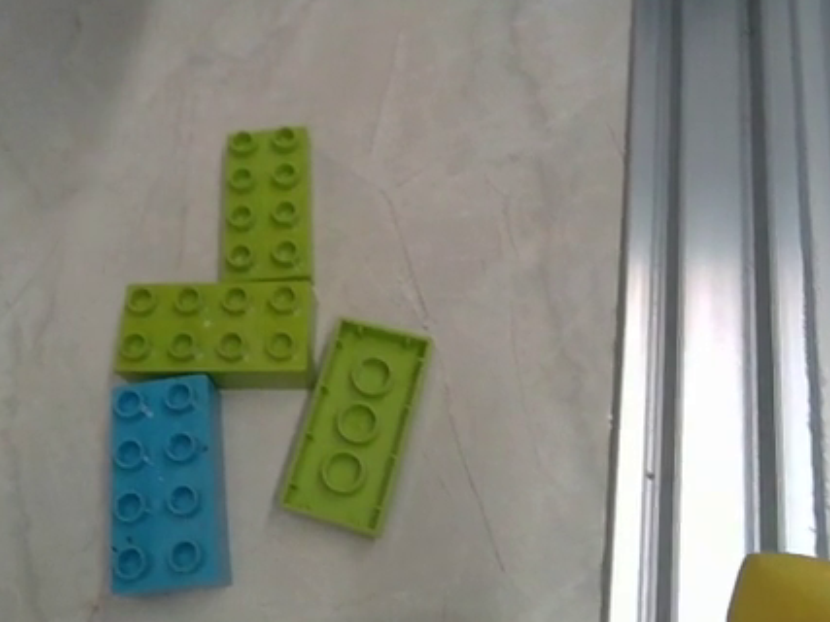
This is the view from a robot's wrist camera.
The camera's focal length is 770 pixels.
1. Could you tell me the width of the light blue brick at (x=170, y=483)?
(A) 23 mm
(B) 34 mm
(B)
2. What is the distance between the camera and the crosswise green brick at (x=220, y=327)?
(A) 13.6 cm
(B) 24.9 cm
(B)
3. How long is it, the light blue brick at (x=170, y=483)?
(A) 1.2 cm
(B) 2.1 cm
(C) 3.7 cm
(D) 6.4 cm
(D)
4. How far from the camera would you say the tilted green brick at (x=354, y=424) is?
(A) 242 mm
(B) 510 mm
(A)
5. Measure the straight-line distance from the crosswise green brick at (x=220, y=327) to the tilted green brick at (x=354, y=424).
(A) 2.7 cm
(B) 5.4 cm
(B)
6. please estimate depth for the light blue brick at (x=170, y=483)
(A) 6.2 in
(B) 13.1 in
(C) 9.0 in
(C)
